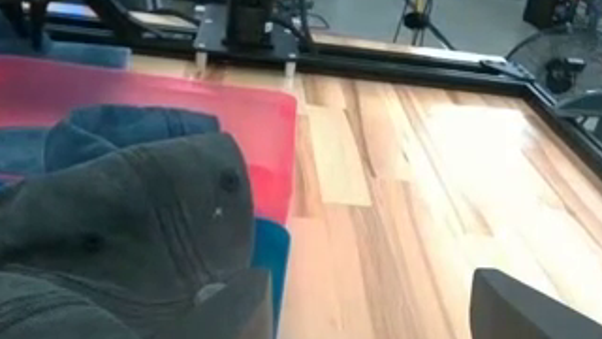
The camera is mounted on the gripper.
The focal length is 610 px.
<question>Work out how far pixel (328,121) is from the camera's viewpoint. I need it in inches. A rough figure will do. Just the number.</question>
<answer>26</answer>
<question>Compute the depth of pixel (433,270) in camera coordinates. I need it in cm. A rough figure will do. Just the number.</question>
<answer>45</answer>
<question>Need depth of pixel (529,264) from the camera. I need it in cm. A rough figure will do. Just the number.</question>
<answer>47</answer>
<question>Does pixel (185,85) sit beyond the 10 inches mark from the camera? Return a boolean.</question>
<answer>true</answer>
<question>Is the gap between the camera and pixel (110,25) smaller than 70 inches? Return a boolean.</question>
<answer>true</answer>
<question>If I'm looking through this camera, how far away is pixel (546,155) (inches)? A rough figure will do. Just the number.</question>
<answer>26</answer>
